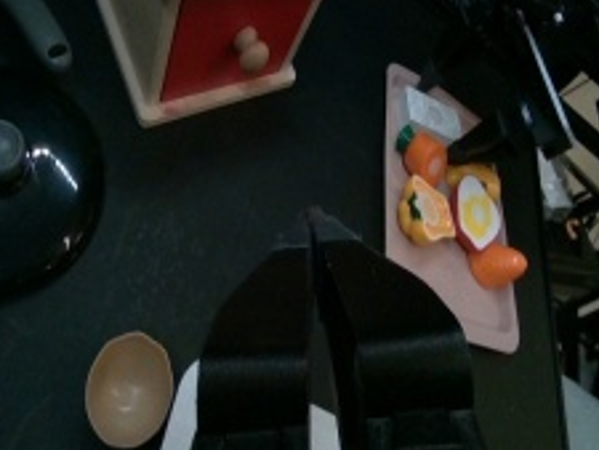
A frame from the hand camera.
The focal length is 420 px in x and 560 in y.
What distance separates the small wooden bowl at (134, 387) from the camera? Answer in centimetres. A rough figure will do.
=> 22 cm
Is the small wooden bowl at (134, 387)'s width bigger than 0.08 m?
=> nope
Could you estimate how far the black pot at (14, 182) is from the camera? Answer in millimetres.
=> 226 mm
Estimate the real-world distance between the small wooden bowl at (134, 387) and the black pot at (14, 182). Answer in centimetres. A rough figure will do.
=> 11 cm
